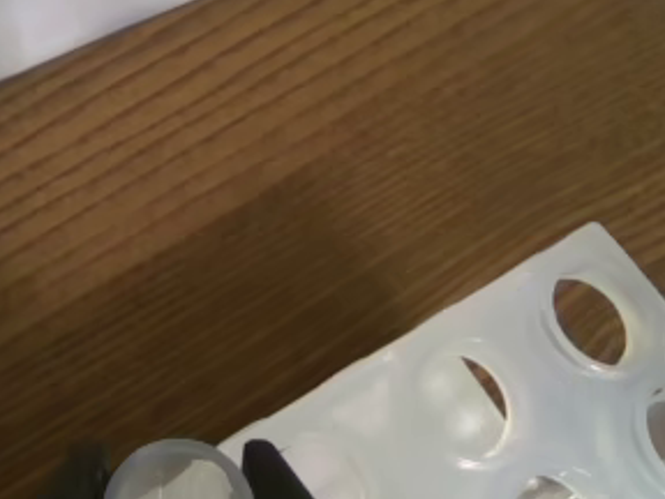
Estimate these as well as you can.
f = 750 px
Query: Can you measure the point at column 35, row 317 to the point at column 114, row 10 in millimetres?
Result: 107 mm
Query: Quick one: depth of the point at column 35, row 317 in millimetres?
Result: 203 mm
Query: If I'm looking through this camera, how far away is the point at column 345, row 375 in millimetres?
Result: 132 mm
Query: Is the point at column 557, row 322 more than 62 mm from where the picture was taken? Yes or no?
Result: yes
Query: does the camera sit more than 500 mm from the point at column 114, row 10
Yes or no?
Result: no
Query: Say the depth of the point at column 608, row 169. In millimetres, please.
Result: 288 mm
